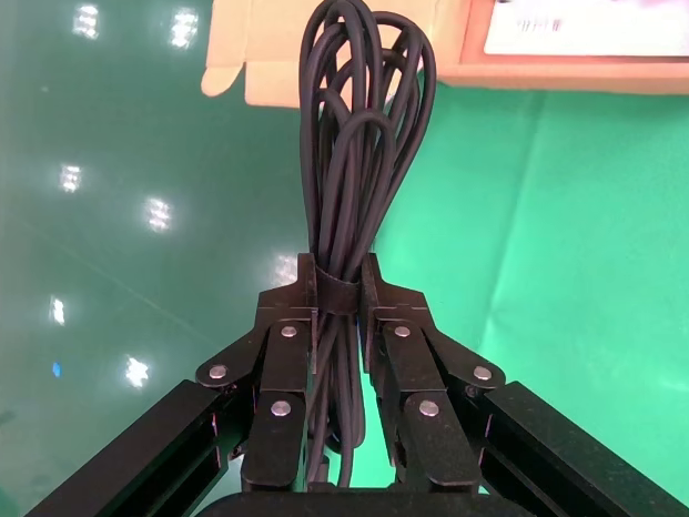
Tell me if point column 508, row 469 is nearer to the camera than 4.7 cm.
no
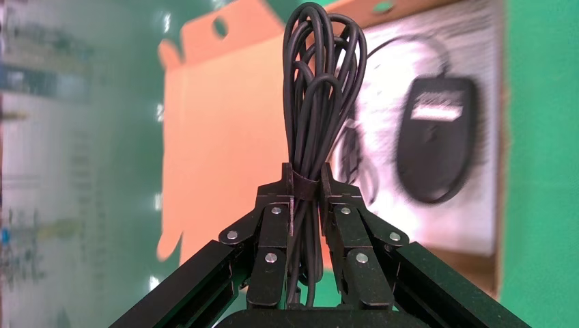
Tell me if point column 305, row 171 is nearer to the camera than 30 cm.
yes
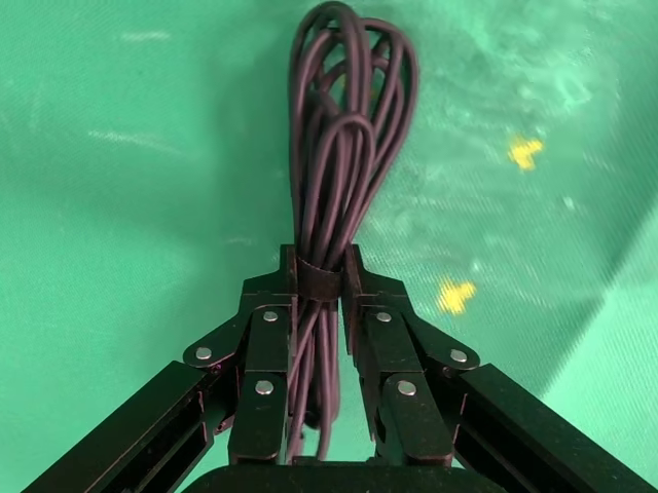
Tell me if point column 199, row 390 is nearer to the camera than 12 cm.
yes
